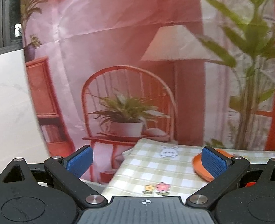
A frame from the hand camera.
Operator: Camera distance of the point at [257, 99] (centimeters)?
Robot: 50 cm.
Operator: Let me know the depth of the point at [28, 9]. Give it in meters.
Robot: 0.65 m.
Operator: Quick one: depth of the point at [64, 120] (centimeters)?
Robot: 82 cm.
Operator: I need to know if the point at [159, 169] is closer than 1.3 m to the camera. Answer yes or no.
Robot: Yes.
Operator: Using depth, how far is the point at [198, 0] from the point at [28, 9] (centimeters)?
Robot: 80 cm.
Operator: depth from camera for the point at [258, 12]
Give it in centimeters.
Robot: 38 cm.
